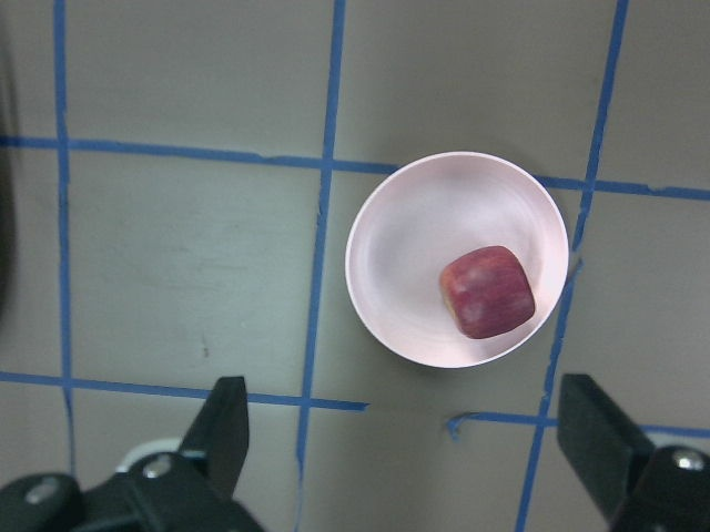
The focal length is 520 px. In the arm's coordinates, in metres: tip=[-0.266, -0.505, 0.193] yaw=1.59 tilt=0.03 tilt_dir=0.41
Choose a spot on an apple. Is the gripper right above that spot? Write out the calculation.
Apple: at (486, 293)
Spot straight below the gripper: (382, 237)
Gap right in the image ≈ 0.078 m
Gap up in the image ≈ -0.040 m
Image right, in the arm's axes = (cos(yaw), sin(yaw)) = (cos(1.59), sin(1.59)) = (-0.019, 1.000)
Image up, in the arm's axes = (-sin(yaw), cos(yaw)) = (-1.000, -0.019)
Move = gap right × image right + gap up × image up = 0.078 × (-0.019, 1.000) + (-0.040) × (-1.000, -0.019) = (0.039, 0.079) m
New position = tip + move = (-0.266, -0.505) + (0.039, 0.079) = (-0.227, -0.426) m
Distance to move = √(0.039² + 0.079²) = 0.088 m
Lined up (within 0.02 m)? 0.088 ≥ 0.02, so no
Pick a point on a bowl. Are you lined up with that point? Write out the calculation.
Bowl: at (452, 204)
Spot straight below the gripper: (382, 237)
Gap right in the image ≈ 0.055 m
Gap up in the image ≈ 0.024 m
Image right, in the arm's axes = (cos(yaw), sin(yaw)) = (cos(1.59), sin(1.59)) = (-0.019, 1.000)
Image up, in the arm's axes = (-sin(yaw), cos(yaw)) = (-1.000, -0.019)
Move = gap right × image right + gap up × image up = 0.055 × (-0.019, 1.000) + 0.024 × (-1.000, -0.019) = (-0.025, 0.055) m
New position = tip + move = (-0.266, -0.505) + (-0.025, 0.055) = (-0.291, -0.450) m
Distance to move = √((-0.025)² + 0.055²) = 0.060 m
Lined up (within 0.02 m)? 0.060 ≥ 0.02, so no
